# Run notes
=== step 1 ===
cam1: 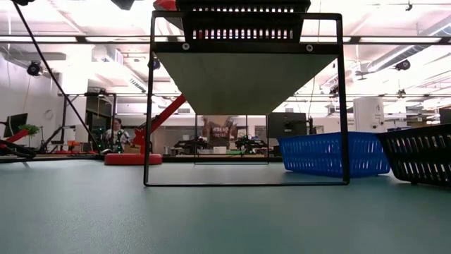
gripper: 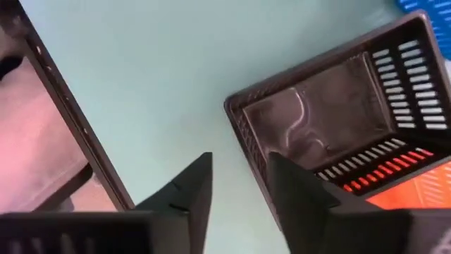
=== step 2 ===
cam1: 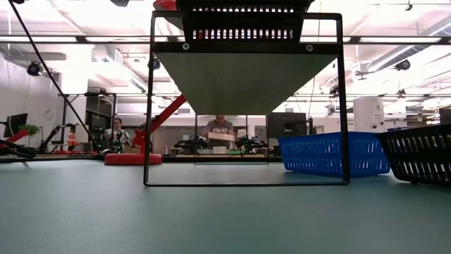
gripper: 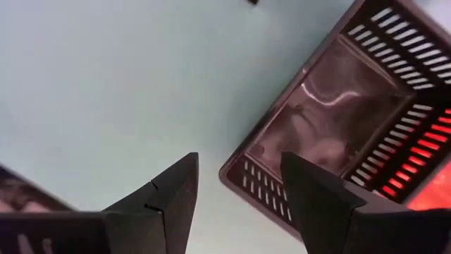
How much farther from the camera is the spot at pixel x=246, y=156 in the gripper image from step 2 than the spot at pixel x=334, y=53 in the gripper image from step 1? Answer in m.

0.03 m

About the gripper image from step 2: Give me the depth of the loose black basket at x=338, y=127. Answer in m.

roughly 0.19 m

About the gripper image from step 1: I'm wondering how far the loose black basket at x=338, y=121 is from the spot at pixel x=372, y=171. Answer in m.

roughly 0.05 m

